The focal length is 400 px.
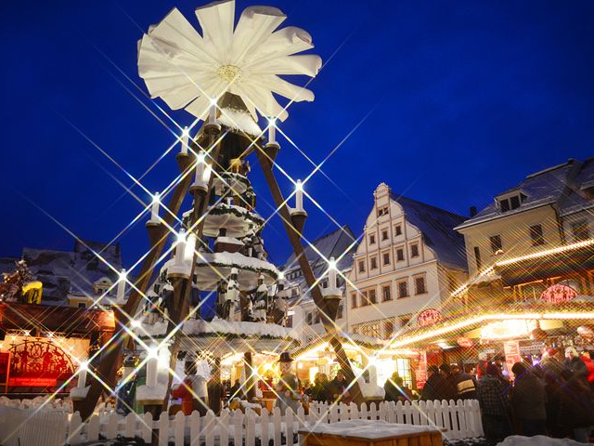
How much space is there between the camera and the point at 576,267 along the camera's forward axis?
22.3 metres

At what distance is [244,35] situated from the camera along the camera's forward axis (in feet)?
27.2

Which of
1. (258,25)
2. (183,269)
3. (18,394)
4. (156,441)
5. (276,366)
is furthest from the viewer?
(276,366)

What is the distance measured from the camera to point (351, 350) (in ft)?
68.1

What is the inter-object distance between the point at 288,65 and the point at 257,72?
0.75 m

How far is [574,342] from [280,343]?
50.2ft

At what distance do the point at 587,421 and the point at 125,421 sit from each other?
7.83 metres

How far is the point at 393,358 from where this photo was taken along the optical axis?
24.8m

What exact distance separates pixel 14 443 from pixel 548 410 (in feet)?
34.5

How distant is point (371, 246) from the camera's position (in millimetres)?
34143

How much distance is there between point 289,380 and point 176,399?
2.55 meters

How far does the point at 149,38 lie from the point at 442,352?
65.8ft

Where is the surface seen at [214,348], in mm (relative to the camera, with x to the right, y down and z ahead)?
(-1512, 2313, 7437)

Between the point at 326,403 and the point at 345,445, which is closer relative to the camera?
the point at 345,445

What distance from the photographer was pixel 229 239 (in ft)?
29.2

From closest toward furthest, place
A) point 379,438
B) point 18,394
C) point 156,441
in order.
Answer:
point 379,438 → point 156,441 → point 18,394

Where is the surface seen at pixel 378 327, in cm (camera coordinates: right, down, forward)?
(645, 830, 3211)

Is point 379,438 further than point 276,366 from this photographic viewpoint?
No

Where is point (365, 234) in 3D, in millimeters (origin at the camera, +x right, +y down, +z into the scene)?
(5819, 992, 34519)

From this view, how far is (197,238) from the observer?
305 inches

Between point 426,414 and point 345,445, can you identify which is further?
point 426,414

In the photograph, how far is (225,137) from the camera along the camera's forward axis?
32.1 ft

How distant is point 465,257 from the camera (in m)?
32.1
